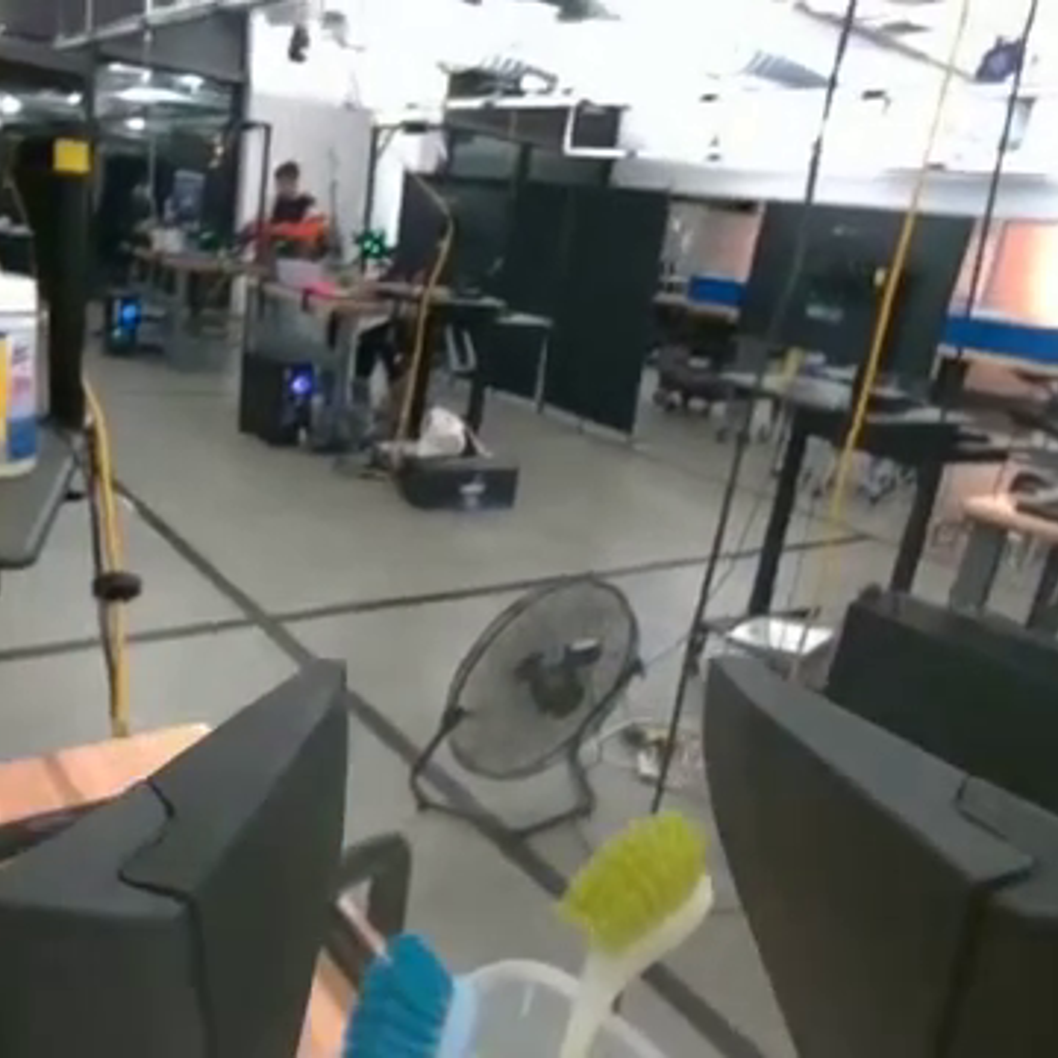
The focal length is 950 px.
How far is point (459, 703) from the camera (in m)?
2.127
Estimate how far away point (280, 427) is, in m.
5.112
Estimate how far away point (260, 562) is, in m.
3.578
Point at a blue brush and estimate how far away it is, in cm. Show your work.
Position in the image: (430, 997)
Edges: (360, 996), (462, 996)
Size in the image = 462 - 360 = 102 px
Real size: about 4.2 cm
Distance = focal length * real size / size in the image = 950 * 4.2 / 102 = 39.1 cm
